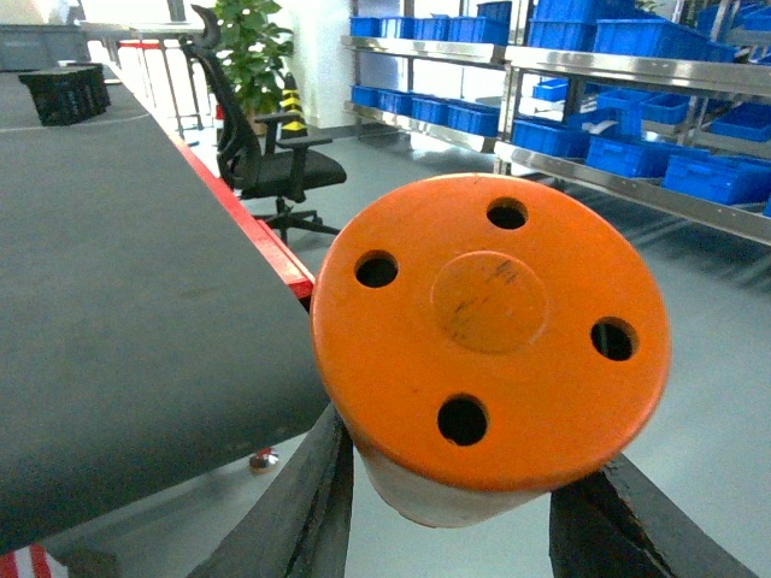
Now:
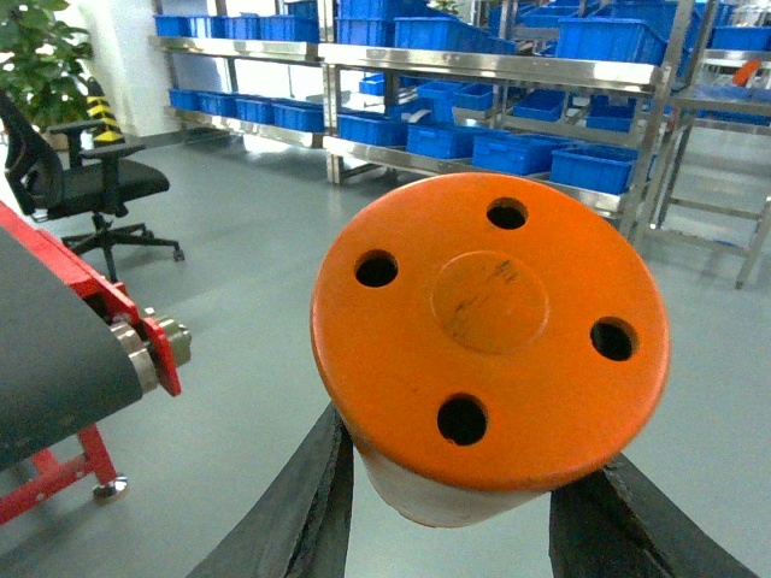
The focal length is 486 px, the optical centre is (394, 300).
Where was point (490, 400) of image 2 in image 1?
on the gripper
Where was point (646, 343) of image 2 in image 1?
on the gripper
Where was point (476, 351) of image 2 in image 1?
moved
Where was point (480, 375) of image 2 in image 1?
moved
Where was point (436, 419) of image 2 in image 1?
on the gripper
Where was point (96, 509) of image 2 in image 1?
[250, 478]
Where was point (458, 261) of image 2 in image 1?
moved
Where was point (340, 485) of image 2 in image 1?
on the gripper
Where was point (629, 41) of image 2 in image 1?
out of view
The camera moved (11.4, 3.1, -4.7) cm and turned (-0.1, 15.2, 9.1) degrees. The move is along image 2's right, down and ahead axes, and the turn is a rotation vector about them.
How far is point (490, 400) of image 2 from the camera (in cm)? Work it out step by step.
Match in image 1: it moves with the camera, so can't triangulate
Depth: about 6.0 cm
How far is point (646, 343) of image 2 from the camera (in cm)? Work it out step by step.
Match in image 1: it moves with the camera, so can't triangulate
Depth: about 6.2 cm
